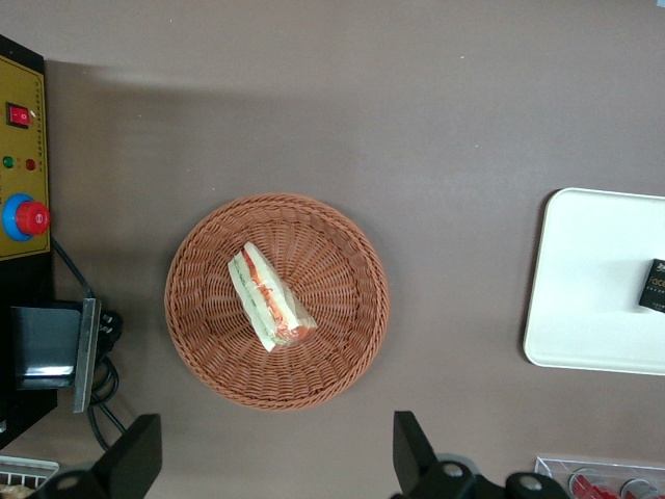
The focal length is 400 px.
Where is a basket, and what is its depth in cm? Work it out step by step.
Position in the image: (343, 355)
Edge pixels: (164, 301), (389, 301)
Size in the image = 389 − 164 = 225 px
Physical size ≈ 29.6 cm
Distance from the camera = focal length × physical size ÷ size in the image = 400 × 29.6 ÷ 225 = 52.6 cm
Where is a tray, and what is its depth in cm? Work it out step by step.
Position in the image: (592, 301)
Edge pixels: (592, 369), (606, 191)
Size in the image = √((606 − 592)² + (369 − 191)²) = 179 px
Physical size ≈ 27.0 cm
Distance from the camera = focal length × physical size ÷ size in the image = 400 × 27.0 ÷ 179 = 60.3 cm
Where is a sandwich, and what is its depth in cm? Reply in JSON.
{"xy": [268, 299], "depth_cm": 48.7}
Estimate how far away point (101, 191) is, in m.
0.56
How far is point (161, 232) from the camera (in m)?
0.57
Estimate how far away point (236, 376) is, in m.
0.56
